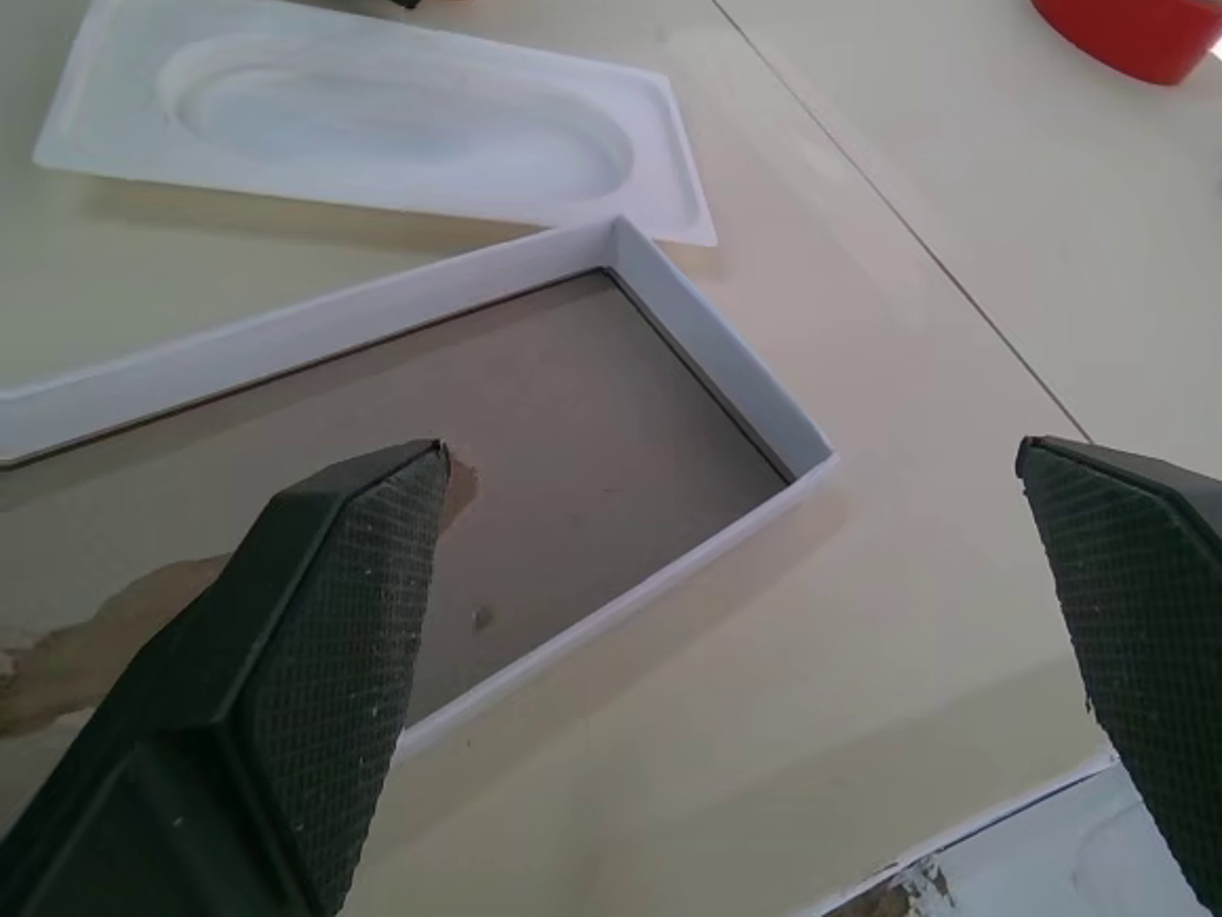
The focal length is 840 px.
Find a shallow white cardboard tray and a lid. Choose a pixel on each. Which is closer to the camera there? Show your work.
Shallow white cardboard tray: pixel (194, 85), depth ≈ 23.7 cm
Lid: pixel (291, 658), depth ≈ 6.2 cm
Depths: 6.2 < 23.7
Answer: lid
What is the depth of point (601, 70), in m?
0.310
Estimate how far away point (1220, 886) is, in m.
0.067
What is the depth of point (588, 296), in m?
0.234
